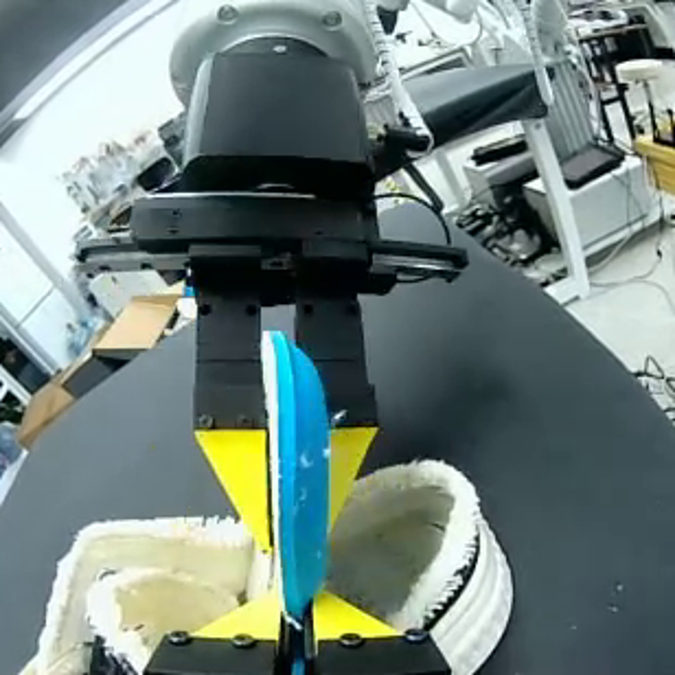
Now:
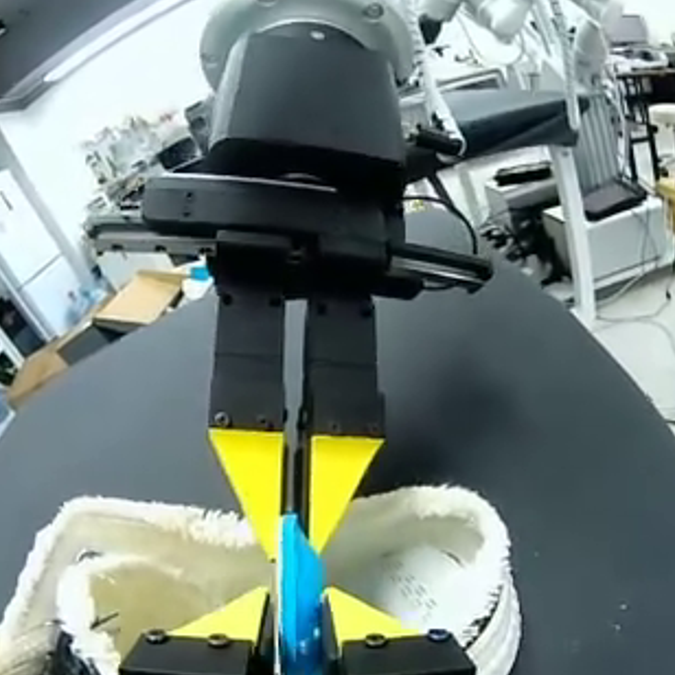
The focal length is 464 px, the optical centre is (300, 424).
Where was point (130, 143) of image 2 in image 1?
[108, 169]
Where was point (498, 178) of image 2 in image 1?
[476, 157]
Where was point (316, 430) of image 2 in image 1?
moved
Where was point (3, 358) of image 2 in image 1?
[9, 397]
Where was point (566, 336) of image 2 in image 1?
[542, 313]
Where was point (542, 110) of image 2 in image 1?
[509, 85]
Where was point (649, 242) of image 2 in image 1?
[633, 202]
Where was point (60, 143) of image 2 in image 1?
[38, 178]
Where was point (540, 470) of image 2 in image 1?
[525, 450]
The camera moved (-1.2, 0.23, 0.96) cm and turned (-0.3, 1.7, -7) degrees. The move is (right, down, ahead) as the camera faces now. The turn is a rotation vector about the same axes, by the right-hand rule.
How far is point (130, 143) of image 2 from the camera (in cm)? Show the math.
Match in image 1: (108, 169)
Lens distortion: too large to triangulate
Estimated depth: about 393.4 cm
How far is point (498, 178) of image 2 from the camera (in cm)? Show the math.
Match in image 1: (476, 157)
Lens distortion: too large to triangulate
Estimated depth: about 169.3 cm
